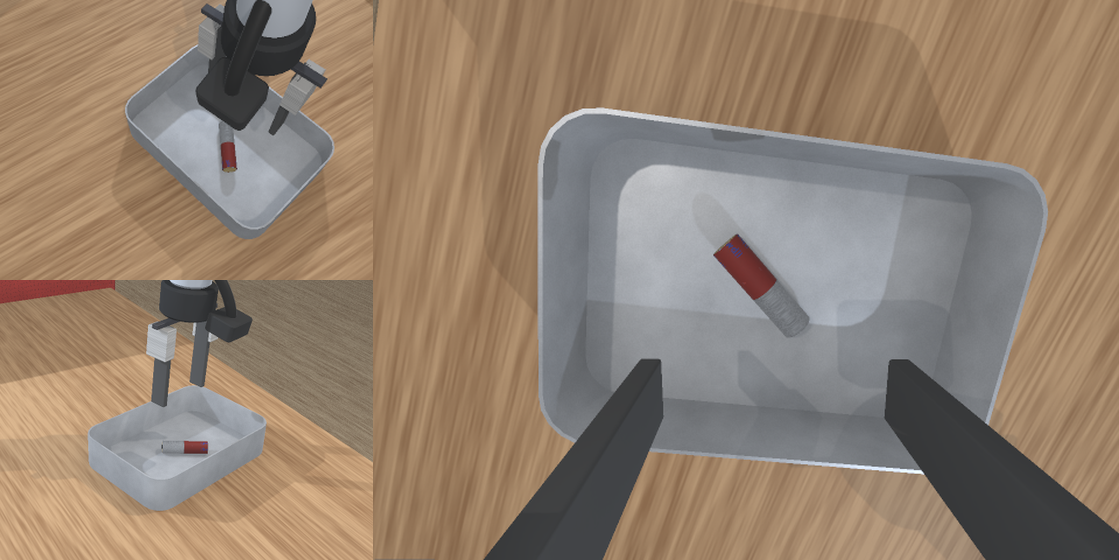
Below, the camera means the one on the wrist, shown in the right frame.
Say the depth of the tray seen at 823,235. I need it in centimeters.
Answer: 19.3 cm.
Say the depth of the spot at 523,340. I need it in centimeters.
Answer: 20.3 cm.
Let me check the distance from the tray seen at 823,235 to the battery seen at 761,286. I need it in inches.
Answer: 2.0 in.
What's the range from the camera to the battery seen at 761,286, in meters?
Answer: 0.179 m.
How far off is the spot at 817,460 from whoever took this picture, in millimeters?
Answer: 171 mm.
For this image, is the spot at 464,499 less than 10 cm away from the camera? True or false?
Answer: False.
